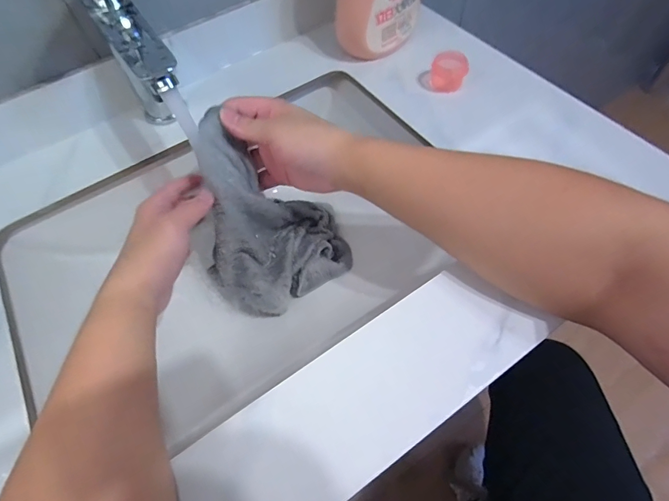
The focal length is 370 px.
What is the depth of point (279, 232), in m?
0.328
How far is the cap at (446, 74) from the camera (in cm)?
44.5
